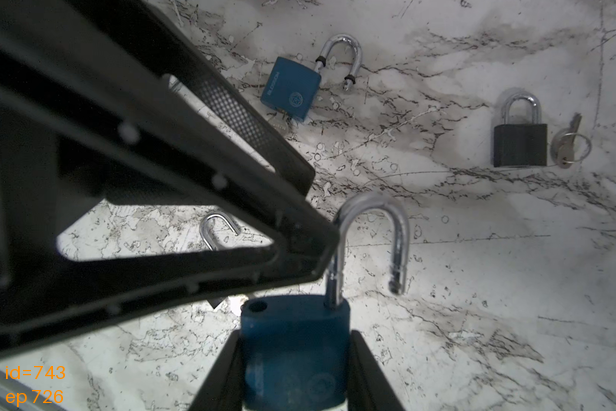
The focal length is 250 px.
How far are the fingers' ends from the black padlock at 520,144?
198 mm

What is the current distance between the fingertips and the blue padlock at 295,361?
16 mm

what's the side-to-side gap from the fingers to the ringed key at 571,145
right by 198 mm

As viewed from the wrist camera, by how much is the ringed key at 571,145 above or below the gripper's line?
up by 38 mm

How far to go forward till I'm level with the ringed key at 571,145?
116 mm

